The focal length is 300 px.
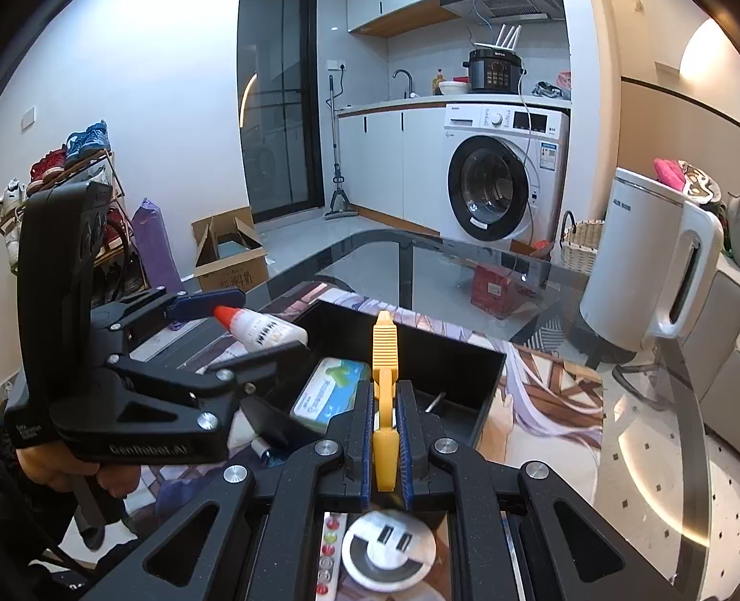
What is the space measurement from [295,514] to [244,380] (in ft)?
0.260

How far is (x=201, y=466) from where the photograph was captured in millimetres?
198

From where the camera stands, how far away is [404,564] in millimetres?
123

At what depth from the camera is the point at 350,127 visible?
6.561ft

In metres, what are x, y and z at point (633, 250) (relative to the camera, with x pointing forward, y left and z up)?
(0.247, -0.317, 0.068)

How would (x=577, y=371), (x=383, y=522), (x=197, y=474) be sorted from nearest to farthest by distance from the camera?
(x=383, y=522)
(x=197, y=474)
(x=577, y=371)

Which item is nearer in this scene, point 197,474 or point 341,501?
point 341,501

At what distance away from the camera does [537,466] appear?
5.8 cm

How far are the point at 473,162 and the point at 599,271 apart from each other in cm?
109.5

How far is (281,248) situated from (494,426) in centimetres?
183.6

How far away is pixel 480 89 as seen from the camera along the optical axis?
1.083m

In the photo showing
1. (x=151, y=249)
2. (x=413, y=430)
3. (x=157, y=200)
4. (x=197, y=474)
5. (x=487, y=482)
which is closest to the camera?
(x=487, y=482)

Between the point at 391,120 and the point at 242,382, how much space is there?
6.413ft

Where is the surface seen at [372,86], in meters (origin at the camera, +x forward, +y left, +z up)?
(2.072, 0.000, 1.858)

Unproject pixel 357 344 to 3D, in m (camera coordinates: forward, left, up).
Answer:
(0.275, 0.012, -0.041)

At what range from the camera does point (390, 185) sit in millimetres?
1904

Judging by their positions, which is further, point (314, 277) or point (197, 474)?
point (314, 277)

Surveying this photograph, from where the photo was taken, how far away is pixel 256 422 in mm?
209

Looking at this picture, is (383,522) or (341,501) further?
(383,522)

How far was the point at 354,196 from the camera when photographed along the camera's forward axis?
229.8 cm

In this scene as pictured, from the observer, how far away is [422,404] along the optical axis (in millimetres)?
248

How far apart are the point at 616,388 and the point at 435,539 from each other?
10.32 inches

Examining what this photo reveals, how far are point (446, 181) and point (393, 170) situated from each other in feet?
1.574
